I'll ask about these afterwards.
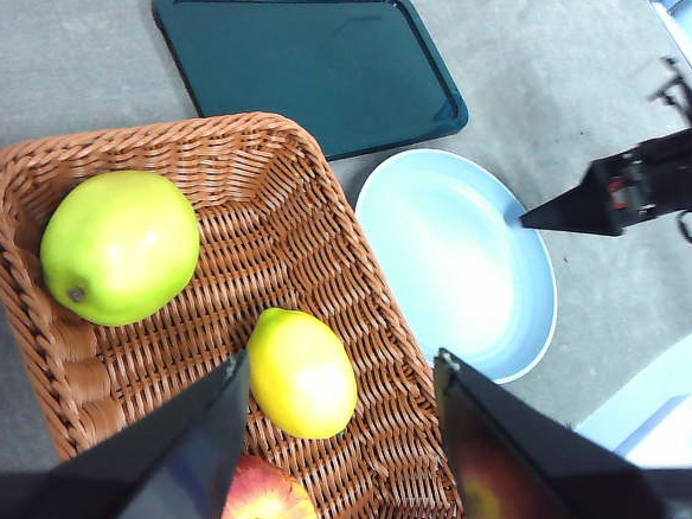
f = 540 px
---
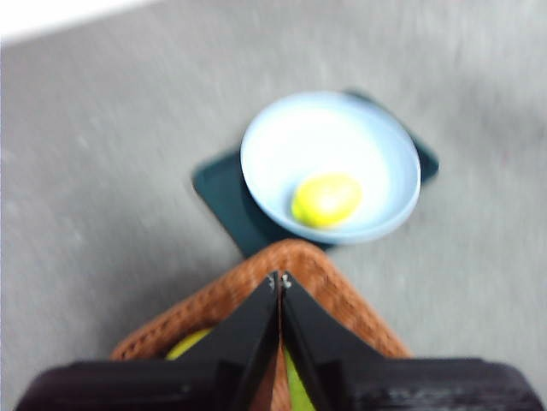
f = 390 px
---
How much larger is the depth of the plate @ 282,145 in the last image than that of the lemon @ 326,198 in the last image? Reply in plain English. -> 100 millimetres farther.
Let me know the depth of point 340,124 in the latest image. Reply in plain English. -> Maybe 506 millimetres.
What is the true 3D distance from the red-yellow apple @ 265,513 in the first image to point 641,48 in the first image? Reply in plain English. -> Around 851 millimetres, point to point.
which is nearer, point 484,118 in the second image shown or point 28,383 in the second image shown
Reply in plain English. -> Point 28,383 in the second image shown is nearer the lens.
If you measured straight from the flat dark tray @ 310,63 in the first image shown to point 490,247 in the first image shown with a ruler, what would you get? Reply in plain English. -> approx 229 millimetres
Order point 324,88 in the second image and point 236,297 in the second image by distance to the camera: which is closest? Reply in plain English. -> Point 236,297 in the second image is nearer the lens.
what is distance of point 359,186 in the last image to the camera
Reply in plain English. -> Around 400 millimetres.
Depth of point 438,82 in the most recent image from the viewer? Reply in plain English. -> Estimated at 583 millimetres.
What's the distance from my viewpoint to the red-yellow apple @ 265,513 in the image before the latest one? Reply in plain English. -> That's 240 millimetres.
